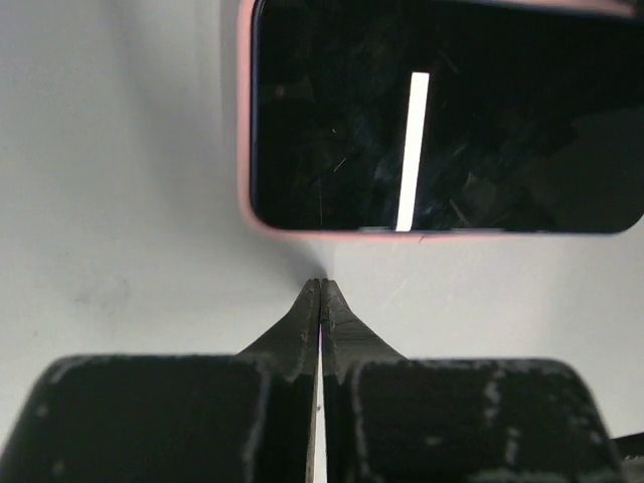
camera range to point (x=49, y=132): 0.110 m.
depth margin point (x=565, y=200) over point (x=92, y=26): 0.035 m.
point (x=305, y=161) distance to camera: 0.113 m.
point (x=518, y=112) camera distance: 0.119 m.
distance between point (x=305, y=161) and point (x=439, y=96): 0.043 m.
